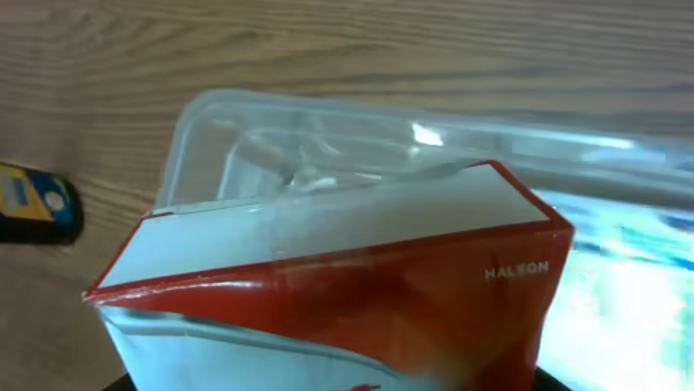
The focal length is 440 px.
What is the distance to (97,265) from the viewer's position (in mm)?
298

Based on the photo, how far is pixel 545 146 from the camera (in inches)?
9.27

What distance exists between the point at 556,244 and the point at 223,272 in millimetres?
46

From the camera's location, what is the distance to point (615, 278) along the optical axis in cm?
18.2

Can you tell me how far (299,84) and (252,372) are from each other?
236mm

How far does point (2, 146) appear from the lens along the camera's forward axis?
336mm

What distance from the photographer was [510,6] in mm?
251

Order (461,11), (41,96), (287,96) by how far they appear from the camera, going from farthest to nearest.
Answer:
(41,96) → (287,96) → (461,11)

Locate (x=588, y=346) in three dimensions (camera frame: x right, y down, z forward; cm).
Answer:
(9.8, 6.2, 18.1)

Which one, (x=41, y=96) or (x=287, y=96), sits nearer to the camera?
(x=287, y=96)

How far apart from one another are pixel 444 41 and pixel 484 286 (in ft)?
0.733

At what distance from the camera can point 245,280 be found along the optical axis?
0.059 metres

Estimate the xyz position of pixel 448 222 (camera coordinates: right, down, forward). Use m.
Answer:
(0.015, 0.004, 0.065)

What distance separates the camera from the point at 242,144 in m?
0.282

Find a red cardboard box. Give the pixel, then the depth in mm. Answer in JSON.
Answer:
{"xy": [338, 294], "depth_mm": 60}

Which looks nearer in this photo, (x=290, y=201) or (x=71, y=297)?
(x=290, y=201)

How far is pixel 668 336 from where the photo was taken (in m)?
0.174
